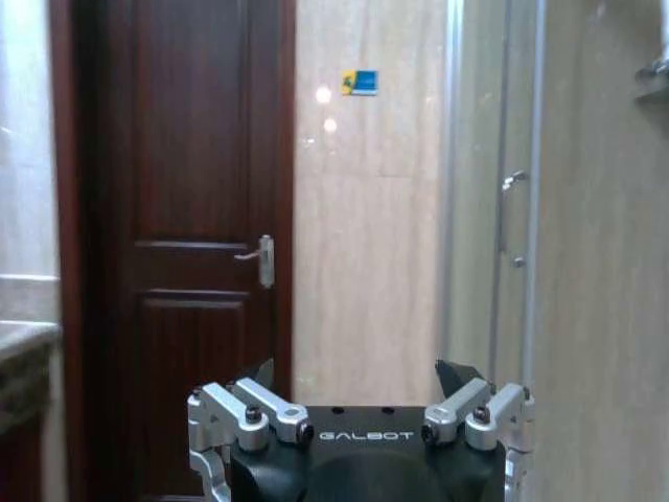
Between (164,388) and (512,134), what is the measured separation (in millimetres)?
1359

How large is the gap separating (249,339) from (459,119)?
0.97 metres

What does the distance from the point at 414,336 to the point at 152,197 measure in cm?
106.2

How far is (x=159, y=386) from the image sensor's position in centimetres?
132.2

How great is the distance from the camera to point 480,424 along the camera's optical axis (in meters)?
0.13

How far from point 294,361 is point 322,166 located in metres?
0.54

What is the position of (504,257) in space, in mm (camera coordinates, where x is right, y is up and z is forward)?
(410, -5, 838)

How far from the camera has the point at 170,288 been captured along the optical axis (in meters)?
1.30

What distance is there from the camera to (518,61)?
32.91 inches

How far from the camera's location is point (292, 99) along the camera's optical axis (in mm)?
1163

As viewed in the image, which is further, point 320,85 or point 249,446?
point 320,85

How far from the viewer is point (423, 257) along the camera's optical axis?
1.26 metres

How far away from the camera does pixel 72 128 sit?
3.752 feet

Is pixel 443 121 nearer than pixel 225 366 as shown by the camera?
Yes

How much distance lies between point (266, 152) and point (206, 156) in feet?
0.73

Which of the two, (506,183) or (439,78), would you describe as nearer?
(506,183)

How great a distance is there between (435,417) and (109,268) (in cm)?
146.6

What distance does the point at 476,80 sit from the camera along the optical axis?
1.08 m

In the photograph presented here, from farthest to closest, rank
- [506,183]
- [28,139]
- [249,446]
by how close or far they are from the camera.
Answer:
[28,139] → [506,183] → [249,446]

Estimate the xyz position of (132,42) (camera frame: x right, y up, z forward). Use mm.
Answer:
(-754, 584, 1242)

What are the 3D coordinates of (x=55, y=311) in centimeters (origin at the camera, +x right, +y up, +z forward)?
(-98.3, -14.7, 117.9)

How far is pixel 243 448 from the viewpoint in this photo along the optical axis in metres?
0.13

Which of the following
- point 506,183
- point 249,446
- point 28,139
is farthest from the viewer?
point 28,139
